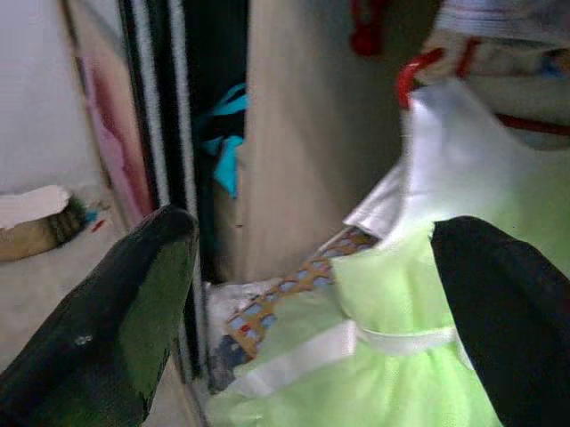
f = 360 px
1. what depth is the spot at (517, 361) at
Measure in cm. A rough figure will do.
7 cm
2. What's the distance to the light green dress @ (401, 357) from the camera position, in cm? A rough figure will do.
31 cm
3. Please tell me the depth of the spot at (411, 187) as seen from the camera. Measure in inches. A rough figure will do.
10 in
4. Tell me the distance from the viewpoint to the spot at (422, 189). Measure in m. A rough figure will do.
0.24 m
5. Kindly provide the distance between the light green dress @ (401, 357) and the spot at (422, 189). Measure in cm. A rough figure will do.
16 cm
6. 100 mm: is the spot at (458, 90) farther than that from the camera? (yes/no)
yes
